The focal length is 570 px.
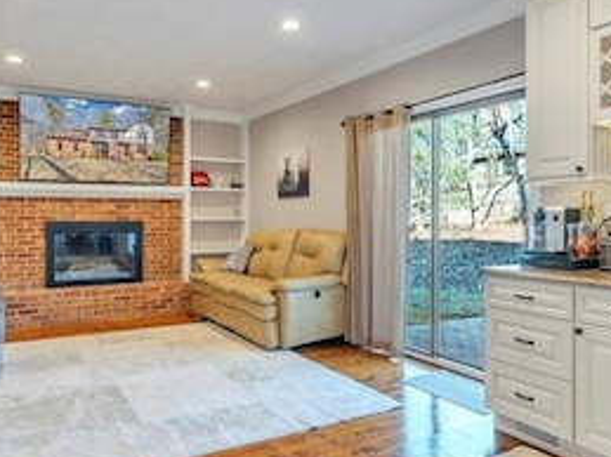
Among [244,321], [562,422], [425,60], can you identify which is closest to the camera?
[562,422]

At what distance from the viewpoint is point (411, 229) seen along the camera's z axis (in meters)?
4.77

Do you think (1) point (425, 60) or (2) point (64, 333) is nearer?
(1) point (425, 60)

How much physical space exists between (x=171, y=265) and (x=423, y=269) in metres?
3.33

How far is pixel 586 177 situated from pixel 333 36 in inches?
89.1

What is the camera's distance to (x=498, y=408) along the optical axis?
299 cm

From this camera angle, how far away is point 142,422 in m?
3.24

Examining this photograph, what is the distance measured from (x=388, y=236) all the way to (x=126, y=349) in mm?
2444

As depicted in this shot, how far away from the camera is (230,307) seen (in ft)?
18.3

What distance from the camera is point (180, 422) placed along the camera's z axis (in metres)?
3.24

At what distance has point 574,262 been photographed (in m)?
2.87

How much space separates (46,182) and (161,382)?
3.17 meters

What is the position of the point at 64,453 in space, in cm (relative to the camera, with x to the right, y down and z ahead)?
(-119, 112, 283)

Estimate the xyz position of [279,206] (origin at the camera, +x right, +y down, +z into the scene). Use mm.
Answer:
(-295, -255, 6520)

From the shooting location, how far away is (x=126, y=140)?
6443 millimetres

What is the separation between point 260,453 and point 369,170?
268cm

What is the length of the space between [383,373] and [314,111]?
2.83 metres

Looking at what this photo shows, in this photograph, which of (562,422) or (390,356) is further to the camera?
(390,356)

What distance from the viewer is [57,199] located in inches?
246

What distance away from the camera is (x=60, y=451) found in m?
2.86

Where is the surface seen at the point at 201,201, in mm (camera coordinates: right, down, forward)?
(-1304, -340, 7165)

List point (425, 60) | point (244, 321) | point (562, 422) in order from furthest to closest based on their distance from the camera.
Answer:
point (244, 321)
point (425, 60)
point (562, 422)
